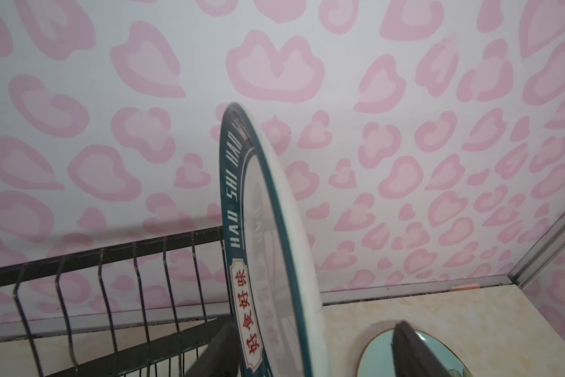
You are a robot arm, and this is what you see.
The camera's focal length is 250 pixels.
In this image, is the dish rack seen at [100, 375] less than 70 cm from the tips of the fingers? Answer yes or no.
Yes
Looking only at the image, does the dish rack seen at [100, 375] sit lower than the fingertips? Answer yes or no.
Yes
